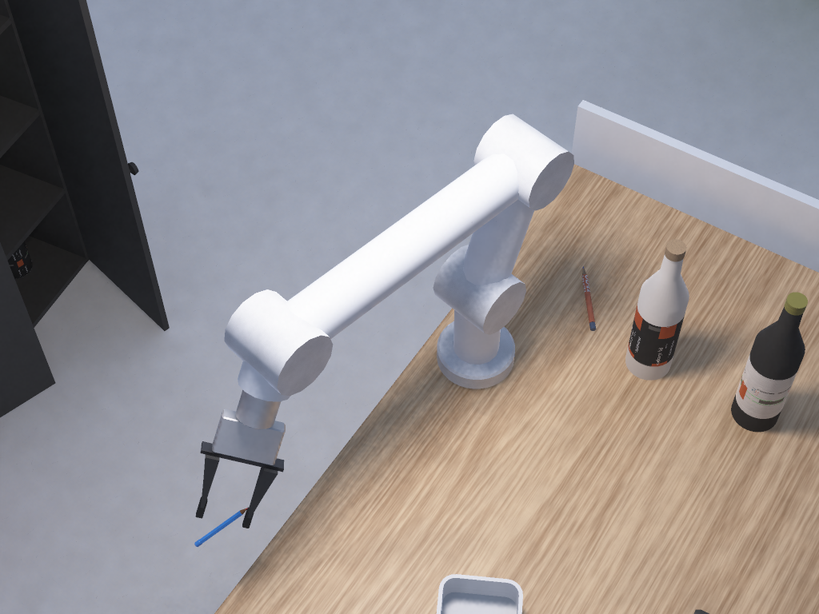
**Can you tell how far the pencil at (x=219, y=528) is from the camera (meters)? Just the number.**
1.9

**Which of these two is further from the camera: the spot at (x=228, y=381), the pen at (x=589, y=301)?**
spot at (x=228, y=381)

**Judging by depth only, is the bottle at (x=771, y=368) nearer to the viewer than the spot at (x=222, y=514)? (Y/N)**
Y

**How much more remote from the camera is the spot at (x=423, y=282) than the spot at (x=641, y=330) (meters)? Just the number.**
1.0

